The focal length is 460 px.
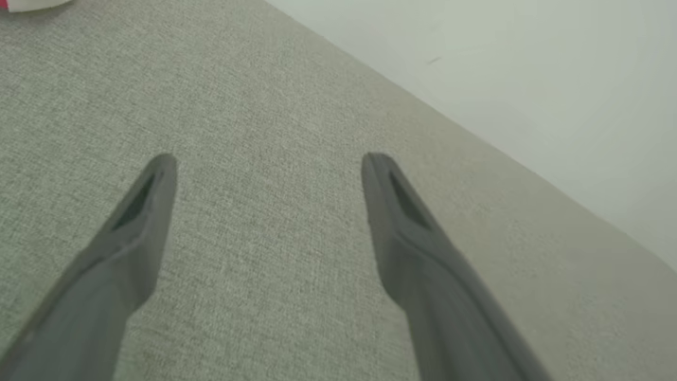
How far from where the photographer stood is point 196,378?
16.4 cm

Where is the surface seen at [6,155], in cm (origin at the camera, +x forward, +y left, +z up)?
(15.9, 12.7, 1.3)

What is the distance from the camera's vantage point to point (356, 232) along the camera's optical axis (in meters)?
0.26

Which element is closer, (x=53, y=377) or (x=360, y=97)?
(x=53, y=377)

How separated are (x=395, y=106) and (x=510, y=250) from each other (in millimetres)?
146

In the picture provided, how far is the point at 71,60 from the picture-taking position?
8.02 inches

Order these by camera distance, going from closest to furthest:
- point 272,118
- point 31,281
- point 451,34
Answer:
point 31,281, point 272,118, point 451,34

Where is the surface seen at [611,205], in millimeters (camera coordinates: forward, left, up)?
(831, -445, -22)

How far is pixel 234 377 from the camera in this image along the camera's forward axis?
173 millimetres

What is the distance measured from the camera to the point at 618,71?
0.68 meters

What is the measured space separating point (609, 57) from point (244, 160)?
0.62 meters

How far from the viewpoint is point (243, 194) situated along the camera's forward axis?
0.22 meters

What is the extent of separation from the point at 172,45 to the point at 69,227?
0.14 meters

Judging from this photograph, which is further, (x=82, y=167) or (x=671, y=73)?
(x=671, y=73)

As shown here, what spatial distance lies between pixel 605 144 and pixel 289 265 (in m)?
0.70

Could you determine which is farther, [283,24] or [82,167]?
[283,24]

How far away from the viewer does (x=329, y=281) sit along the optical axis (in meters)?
0.23

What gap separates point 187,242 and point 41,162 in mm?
67

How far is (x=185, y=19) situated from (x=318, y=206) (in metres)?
0.16

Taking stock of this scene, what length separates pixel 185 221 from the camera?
19.3 centimetres

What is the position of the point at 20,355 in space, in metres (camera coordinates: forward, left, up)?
(0.058, 0.043, -0.023)

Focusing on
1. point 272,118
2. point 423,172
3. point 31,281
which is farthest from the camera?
point 423,172

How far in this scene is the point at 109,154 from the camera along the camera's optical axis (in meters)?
0.19
